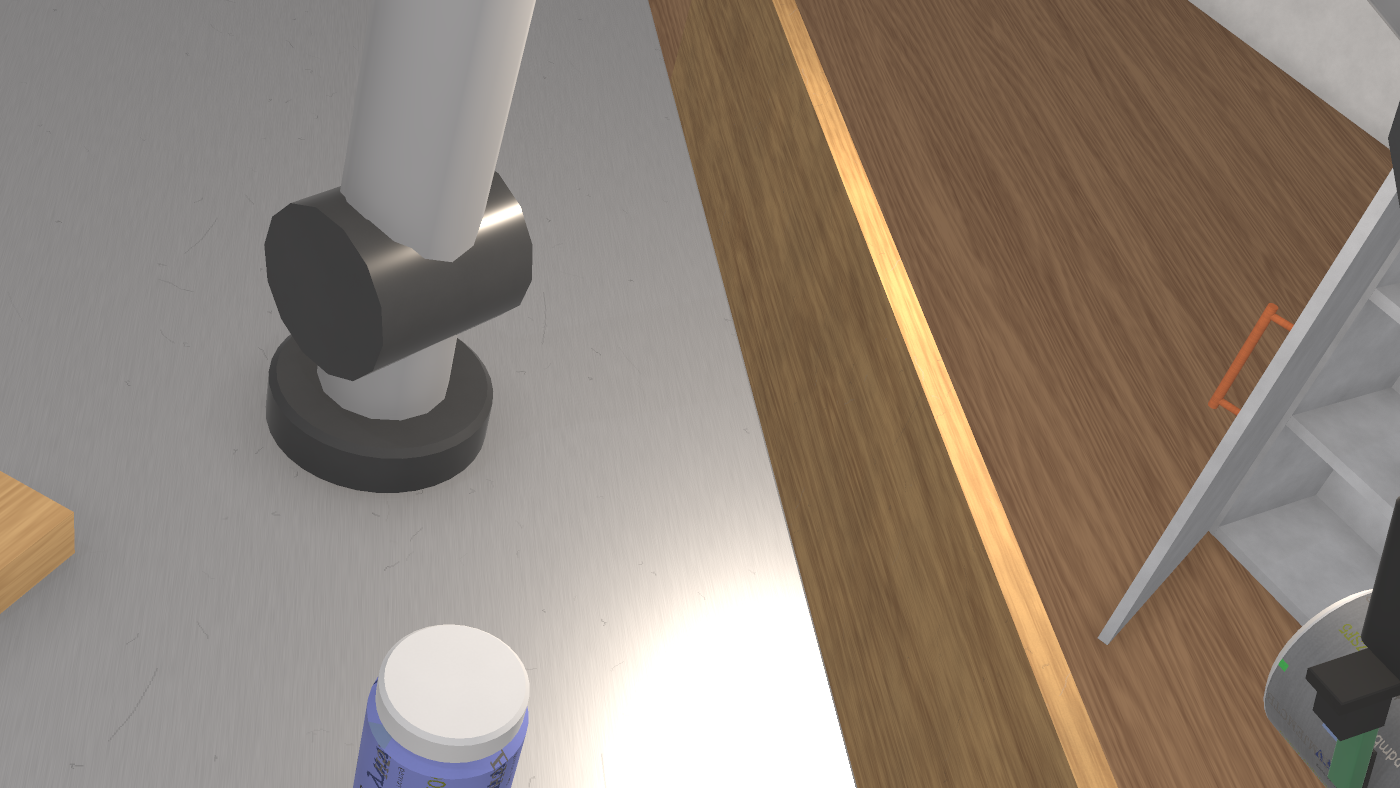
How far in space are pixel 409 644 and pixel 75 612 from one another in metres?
0.239

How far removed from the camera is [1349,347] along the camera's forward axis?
6.036 feet

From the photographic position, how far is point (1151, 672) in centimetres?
180.2

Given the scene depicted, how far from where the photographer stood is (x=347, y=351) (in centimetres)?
80.5

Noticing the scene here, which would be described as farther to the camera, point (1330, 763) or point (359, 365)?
point (359, 365)

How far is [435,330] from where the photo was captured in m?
0.812

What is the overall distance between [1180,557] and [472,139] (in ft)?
4.606

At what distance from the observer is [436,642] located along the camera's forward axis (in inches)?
24.30

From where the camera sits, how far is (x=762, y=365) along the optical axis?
115.1cm

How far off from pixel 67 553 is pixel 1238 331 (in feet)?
6.674

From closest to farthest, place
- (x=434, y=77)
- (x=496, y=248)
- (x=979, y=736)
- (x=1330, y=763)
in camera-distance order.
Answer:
(x=1330, y=763), (x=434, y=77), (x=979, y=736), (x=496, y=248)

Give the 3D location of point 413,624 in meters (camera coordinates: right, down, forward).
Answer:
(-0.150, 0.120, 0.802)

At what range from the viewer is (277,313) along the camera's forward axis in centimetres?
95.9

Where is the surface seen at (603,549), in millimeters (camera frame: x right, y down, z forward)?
(-55, 89, 875)

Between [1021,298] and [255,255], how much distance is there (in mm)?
1560

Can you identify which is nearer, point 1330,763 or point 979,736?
point 1330,763

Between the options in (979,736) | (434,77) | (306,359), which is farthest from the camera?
(306,359)

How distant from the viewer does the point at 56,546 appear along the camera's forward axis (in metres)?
0.764

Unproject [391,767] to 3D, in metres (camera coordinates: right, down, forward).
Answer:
(-0.120, 0.146, 0.599)

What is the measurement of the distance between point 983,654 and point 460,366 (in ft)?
1.146

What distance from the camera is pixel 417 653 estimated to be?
0.611 meters

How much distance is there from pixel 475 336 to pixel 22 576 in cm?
33.0

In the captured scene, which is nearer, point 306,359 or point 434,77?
point 434,77
